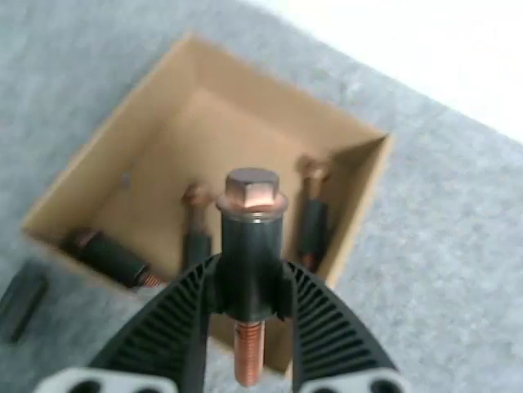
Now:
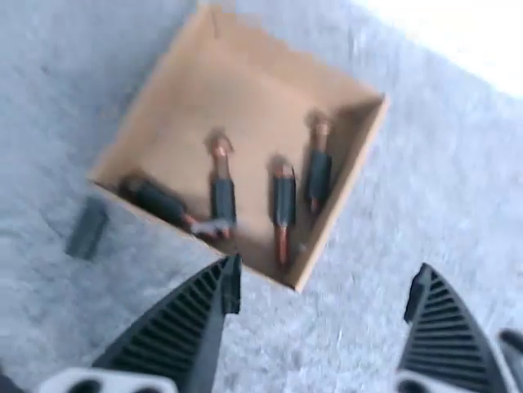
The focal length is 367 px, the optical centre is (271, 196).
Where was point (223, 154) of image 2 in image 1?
[199, 202]
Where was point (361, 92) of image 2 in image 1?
[361, 132]
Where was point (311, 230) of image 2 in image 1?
hidden
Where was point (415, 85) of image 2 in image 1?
[414, 130]
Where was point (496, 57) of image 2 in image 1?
[498, 100]
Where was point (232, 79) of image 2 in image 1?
[212, 121]
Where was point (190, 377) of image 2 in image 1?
on the gripper
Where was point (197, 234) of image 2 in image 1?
hidden
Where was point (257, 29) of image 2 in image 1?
[241, 61]
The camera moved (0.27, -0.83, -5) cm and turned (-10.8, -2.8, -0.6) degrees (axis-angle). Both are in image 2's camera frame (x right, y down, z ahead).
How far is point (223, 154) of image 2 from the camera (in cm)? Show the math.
Same point in image 1: (199, 202)
Lens distortion: small
With the camera's turn undone = (199, 202) rotated by (10.8, 2.8, 0.6) degrees = (217, 132)
Shift in y = 132 - 154 = -22 px
Pixels from centre = 132 - 196 = -64 px
Depth = (focal length * move down - pixels from centre * move ahead) / shift = (367 * (-0.83) - (-64) * (-5)) / (-22) = (-304.61 - 320) / (-22) = -624.61 / (-22) = 28.4 cm
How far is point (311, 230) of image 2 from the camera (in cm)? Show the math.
Same point in image 1: hidden, so can't triangulate
Depth by eye ~ 28.6 cm
